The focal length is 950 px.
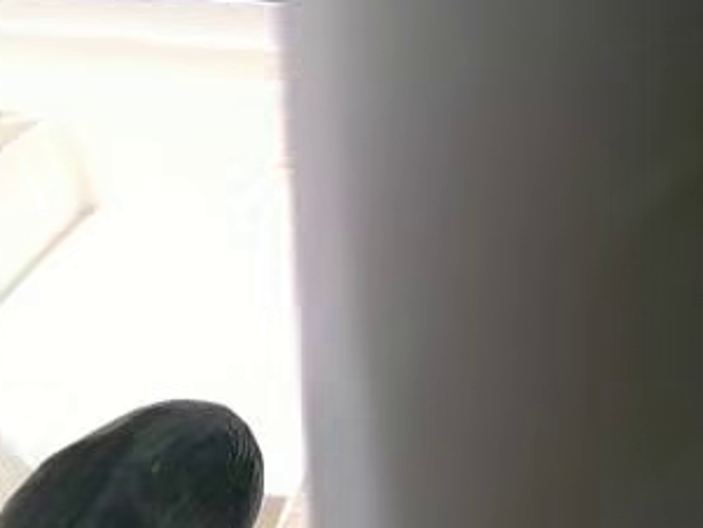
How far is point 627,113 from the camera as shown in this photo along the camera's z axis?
74 millimetres

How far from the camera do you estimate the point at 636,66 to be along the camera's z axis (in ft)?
0.24

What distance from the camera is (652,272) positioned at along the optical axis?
70mm

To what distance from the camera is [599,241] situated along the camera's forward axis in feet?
0.24

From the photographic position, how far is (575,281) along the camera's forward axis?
77 millimetres

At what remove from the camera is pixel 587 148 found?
78 mm

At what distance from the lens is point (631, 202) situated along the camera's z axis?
0.07m

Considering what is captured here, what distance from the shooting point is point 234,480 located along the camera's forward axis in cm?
8.9
